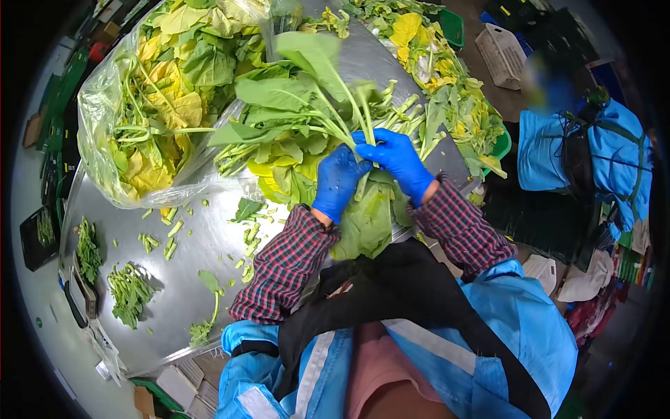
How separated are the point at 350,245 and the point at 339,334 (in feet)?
0.929

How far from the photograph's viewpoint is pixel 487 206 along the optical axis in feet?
4.508

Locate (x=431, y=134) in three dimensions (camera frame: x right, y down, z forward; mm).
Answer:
(225, -200, 470)

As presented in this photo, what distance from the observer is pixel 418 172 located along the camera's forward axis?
0.967 ft

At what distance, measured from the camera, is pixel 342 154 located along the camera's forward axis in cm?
32.4

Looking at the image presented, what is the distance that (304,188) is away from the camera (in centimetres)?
44.8

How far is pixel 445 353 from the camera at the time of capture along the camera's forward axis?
0.131 meters

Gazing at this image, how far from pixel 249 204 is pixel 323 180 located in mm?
269

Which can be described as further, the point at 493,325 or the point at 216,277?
the point at 216,277

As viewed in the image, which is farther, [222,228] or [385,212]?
[222,228]

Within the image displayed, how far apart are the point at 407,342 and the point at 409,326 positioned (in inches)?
0.60

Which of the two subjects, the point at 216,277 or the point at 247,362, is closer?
the point at 247,362

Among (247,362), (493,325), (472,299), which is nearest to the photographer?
(493,325)

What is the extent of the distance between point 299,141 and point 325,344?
35.5cm

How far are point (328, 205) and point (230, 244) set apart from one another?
1.195ft

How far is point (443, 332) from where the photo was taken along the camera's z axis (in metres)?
0.166

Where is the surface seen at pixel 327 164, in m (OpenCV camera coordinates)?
(-0.018, -0.076, 0.318)

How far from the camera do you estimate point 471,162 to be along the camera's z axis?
1.823ft

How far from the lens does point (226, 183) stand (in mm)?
437

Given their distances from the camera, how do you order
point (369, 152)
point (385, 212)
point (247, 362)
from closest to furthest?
point (247, 362), point (369, 152), point (385, 212)

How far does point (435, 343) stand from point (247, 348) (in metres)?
0.226

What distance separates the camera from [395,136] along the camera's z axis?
0.306 meters

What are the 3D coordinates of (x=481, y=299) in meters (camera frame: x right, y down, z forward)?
(0.174, 0.103, 0.206)
